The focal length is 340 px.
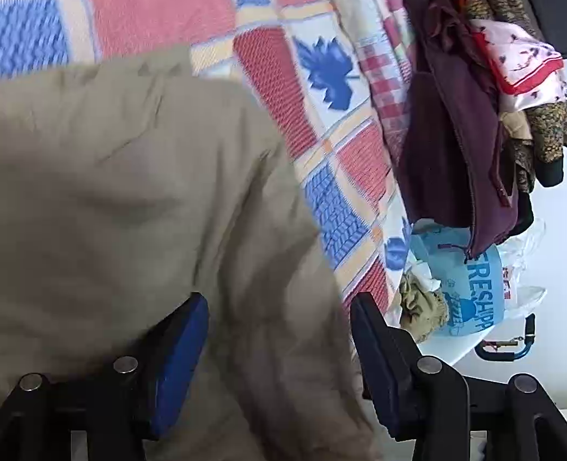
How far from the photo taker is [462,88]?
44.7 centimetres

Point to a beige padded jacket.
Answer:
(71,223)

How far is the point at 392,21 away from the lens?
451 mm

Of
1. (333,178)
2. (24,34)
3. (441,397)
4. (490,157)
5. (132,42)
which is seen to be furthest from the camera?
(490,157)

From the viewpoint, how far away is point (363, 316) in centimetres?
11.1

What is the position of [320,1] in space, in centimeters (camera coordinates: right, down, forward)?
(5.9, -35.7, 43.7)

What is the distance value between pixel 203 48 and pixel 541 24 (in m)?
0.844

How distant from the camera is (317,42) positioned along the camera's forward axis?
0.423 metres

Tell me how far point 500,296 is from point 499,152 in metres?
0.453

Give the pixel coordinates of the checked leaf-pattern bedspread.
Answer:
(147, 5)

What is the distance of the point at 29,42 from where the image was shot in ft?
0.511

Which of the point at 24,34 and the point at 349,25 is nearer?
the point at 24,34

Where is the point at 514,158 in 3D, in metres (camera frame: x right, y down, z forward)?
(0.425, -0.126, 0.503)

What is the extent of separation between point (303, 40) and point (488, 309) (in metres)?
0.773

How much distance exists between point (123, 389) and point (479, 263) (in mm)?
793

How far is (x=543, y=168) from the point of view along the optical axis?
490mm

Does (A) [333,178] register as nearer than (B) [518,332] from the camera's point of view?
Yes

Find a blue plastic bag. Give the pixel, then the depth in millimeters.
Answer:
(468,293), 738 millimeters

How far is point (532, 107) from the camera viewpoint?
445 mm

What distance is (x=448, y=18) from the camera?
408mm
